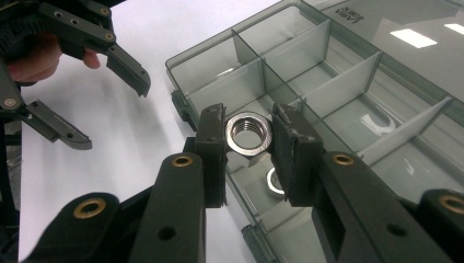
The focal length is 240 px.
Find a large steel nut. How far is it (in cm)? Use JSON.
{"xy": [248, 122], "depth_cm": 10.3}
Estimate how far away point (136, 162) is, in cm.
20.2
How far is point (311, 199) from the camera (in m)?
0.081
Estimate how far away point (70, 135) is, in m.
0.147
